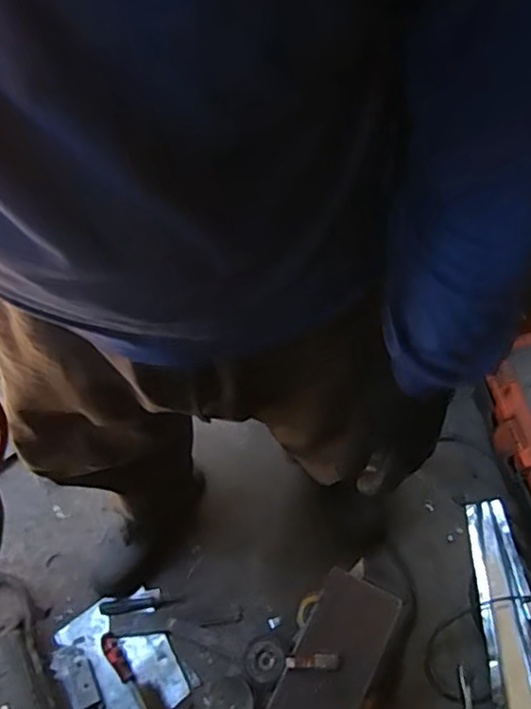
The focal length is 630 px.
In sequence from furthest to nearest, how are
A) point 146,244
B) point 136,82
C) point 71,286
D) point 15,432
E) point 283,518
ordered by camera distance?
point 283,518
point 15,432
point 71,286
point 146,244
point 136,82

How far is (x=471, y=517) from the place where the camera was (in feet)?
4.029

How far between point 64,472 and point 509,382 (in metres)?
0.799

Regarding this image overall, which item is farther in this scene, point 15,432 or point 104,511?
point 104,511

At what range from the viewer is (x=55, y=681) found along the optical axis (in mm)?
1175

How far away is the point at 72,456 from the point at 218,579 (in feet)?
1.807

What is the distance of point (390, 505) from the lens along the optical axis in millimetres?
1279

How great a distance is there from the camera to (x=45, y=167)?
0.908 ft

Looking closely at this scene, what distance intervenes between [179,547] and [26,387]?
68.5cm

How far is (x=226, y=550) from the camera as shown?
1260 millimetres

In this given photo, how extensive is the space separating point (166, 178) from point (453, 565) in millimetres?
1115

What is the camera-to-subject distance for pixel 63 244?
31.7 cm

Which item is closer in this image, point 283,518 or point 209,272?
point 209,272

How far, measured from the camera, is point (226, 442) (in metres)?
1.349

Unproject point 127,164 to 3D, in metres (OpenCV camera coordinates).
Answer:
(-0.057, -0.078, 0.274)

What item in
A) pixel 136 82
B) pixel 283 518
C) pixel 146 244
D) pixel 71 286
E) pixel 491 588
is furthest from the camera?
pixel 283 518

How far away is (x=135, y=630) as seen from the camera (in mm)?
1193

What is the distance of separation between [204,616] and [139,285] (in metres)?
1.006

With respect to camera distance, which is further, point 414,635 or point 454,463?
point 454,463

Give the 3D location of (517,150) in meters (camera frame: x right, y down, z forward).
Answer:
(0.132, -0.105, 0.331)

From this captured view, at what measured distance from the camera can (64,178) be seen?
0.924 ft

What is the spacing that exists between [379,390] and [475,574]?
0.779 m

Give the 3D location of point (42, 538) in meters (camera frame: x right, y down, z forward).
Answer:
(-0.465, 0.388, 1.319)
